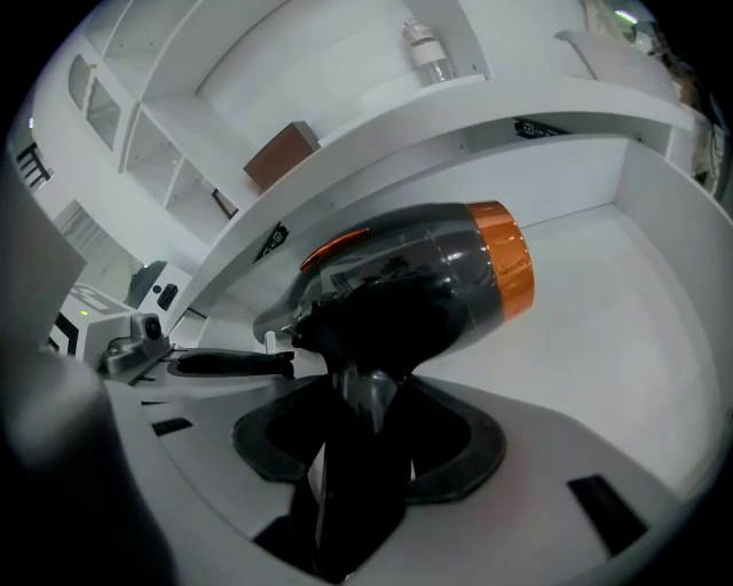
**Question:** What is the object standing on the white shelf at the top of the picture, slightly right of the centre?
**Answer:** It is a clear bottle with a white label.

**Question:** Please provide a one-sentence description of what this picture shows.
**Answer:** A wide-angle view shows a dark hair dryer with an orange end near a robotic gripper, in front of white shelving that holds a brown box and a clear bottle.

**Question:** Check whether the handle at (369, 390) lies at a greater depth than pixel (414, 198). Return a boolean.
**Answer:** False

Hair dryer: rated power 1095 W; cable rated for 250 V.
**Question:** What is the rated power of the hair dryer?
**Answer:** 1095 W

